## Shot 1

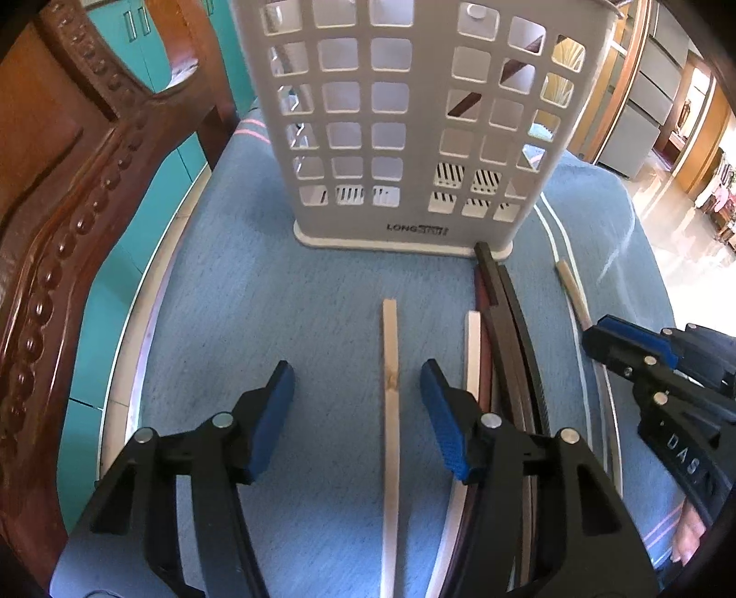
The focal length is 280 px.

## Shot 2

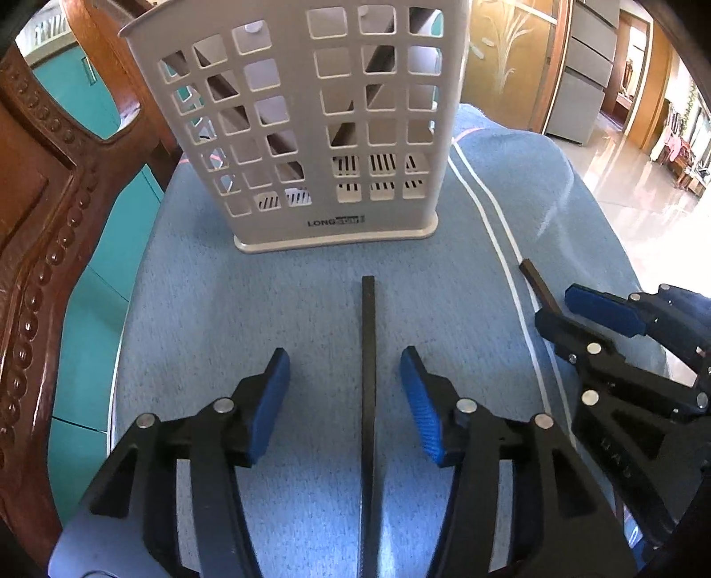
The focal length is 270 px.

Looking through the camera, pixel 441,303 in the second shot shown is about 12 cm away.
